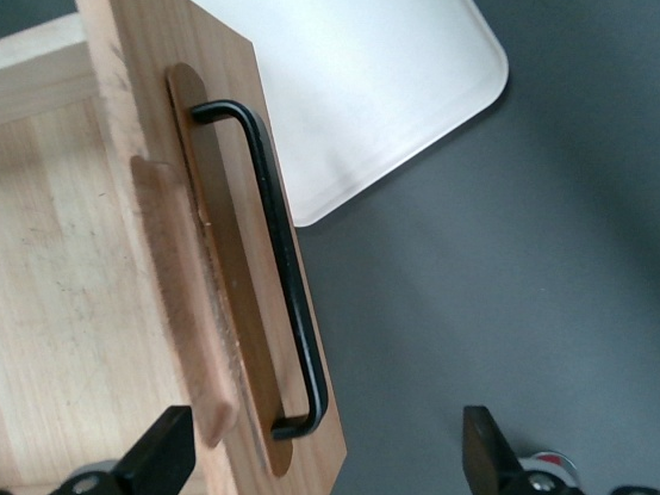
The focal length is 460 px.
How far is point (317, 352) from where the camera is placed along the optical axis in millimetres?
221

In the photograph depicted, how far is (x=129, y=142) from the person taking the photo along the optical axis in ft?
0.614

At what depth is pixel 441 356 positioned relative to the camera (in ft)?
1.540

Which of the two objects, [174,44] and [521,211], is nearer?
[174,44]

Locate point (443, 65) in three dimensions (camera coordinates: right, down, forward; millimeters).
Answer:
(106, -170, 425)

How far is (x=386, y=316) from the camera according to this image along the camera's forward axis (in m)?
0.480

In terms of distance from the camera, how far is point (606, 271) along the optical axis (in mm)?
411

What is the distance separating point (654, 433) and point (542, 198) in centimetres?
25.1

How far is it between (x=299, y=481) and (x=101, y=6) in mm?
247

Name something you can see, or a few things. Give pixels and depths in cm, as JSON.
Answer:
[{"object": "handle", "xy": [280, 268], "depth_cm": 21.3}]

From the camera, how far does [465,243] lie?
0.446 metres

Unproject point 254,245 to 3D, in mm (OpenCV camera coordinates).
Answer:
(-41, -1, 250)

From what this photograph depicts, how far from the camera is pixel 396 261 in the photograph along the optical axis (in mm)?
469

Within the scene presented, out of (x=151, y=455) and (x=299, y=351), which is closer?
(x=151, y=455)

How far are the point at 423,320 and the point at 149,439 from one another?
380 mm

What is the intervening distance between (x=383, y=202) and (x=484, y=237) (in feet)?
0.346

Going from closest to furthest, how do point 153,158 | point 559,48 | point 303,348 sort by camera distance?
point 153,158 < point 303,348 < point 559,48

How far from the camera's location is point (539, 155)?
41.5 centimetres
